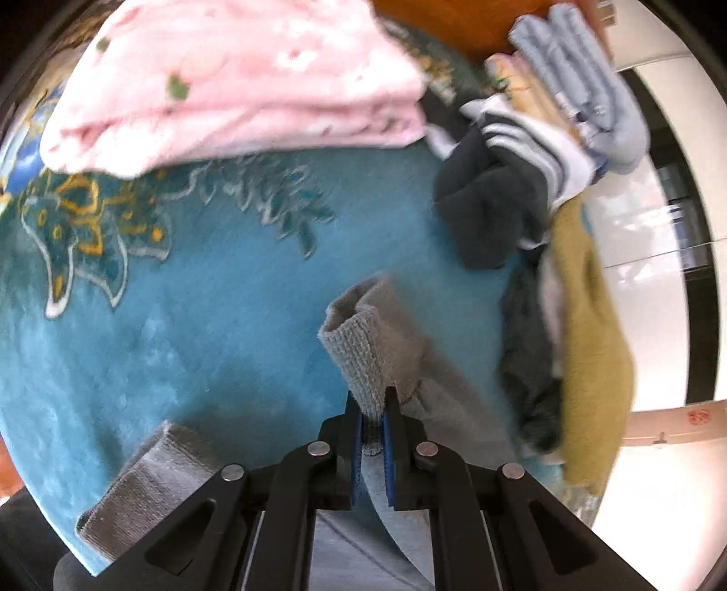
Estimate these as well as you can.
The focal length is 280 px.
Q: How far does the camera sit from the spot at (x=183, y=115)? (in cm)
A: Approximately 9.6 centimetres
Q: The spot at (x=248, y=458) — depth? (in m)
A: Approximately 0.131 metres
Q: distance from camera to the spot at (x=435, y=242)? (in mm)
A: Approximately 254 millimetres
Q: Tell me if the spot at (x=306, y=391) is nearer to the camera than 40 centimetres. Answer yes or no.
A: Yes
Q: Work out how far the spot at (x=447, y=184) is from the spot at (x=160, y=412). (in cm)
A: Approximately 30.6 centimetres
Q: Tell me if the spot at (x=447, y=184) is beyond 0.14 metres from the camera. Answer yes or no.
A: Yes
